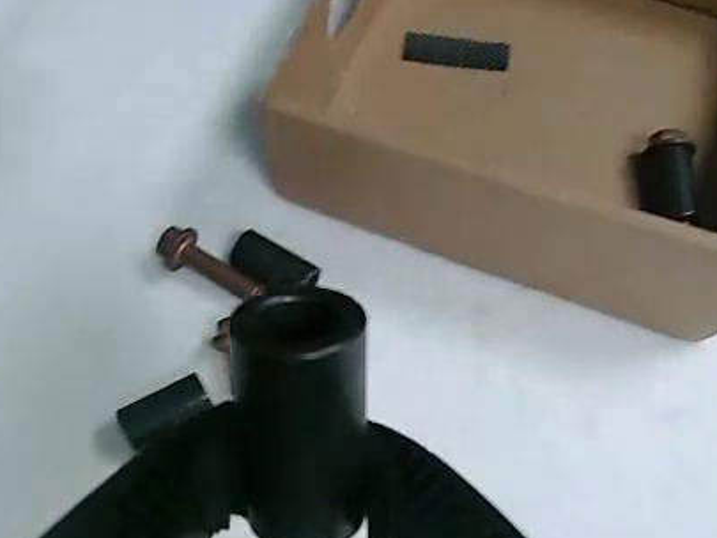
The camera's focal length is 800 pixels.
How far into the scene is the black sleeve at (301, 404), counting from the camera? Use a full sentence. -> Judging by eye, the black sleeve at (301, 404) is 112 mm from the camera.
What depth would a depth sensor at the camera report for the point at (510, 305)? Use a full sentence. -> The range from the camera to the point at (510, 305) is 331 mm.
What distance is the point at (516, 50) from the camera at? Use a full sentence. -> Judging by eye, the point at (516, 50) is 393 mm from the camera.
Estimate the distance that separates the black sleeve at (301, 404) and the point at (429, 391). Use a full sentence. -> Between the black sleeve at (301, 404) and the point at (429, 391), the distance is 205 mm.
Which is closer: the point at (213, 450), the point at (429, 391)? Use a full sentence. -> In this photo, of the point at (213, 450) and the point at (429, 391), the one closer to the camera is the point at (213, 450).
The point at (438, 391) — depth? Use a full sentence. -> The estimated depth of the point at (438, 391) from the camera is 312 mm.
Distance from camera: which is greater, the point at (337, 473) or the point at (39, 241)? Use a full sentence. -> Of the point at (337, 473) and the point at (39, 241), the more remote from the camera is the point at (39, 241).
